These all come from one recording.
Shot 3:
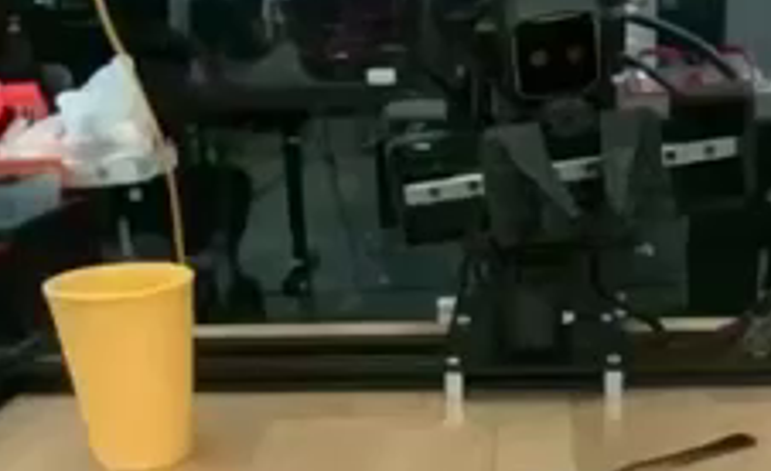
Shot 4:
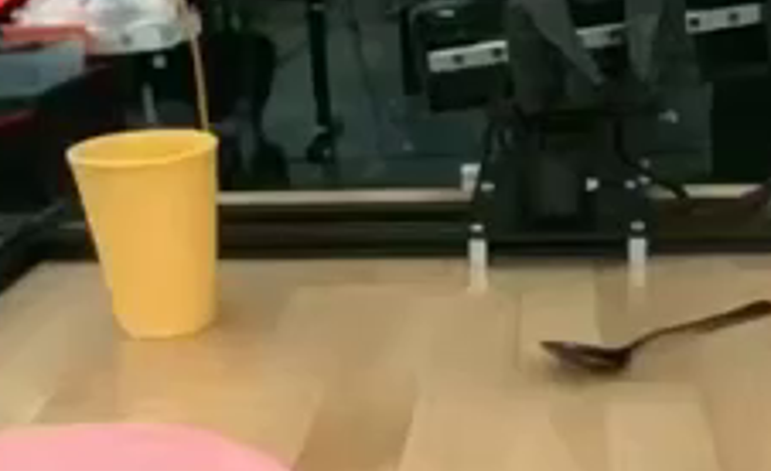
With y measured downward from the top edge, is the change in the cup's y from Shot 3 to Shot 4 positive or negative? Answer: Negative.
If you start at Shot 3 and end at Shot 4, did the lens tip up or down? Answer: Down.
